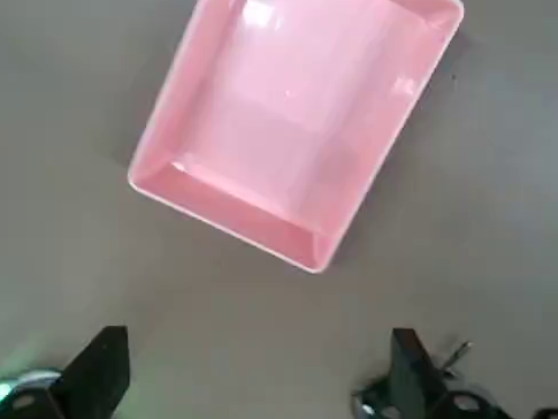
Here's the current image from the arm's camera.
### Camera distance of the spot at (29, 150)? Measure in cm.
59.1 centimeters

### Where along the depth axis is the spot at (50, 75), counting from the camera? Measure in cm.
55.9 centimeters

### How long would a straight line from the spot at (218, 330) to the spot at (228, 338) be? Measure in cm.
2.0 centimeters

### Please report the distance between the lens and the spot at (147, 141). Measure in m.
0.512 meters

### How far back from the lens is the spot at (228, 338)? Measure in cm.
66.0 centimeters

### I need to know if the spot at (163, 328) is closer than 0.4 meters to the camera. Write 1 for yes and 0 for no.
0

